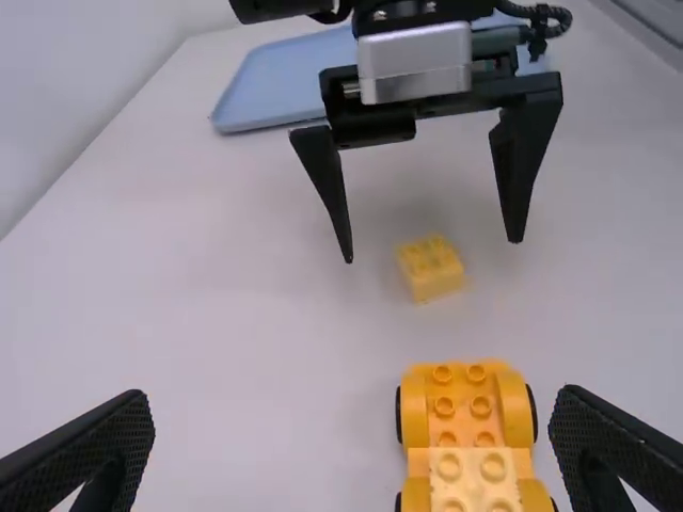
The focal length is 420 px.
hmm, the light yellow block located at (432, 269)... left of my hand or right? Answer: right
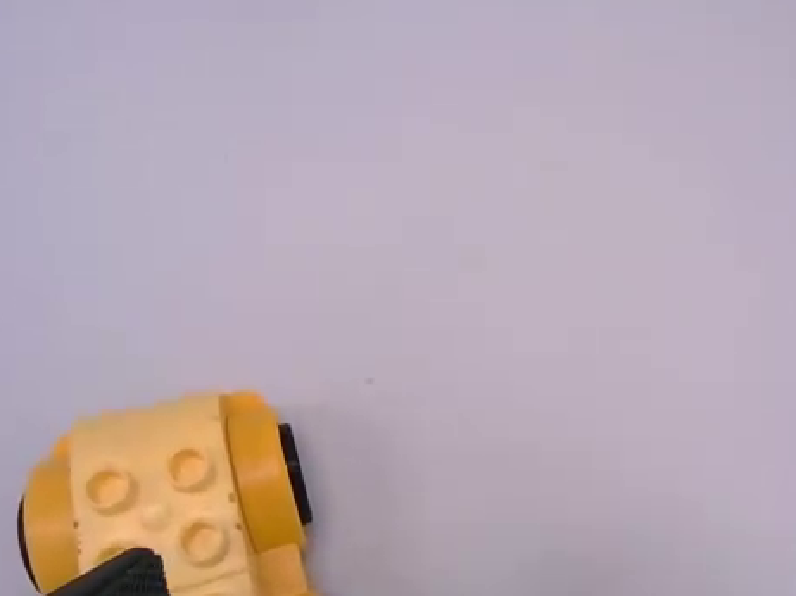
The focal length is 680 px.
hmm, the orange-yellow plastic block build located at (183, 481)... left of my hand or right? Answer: left
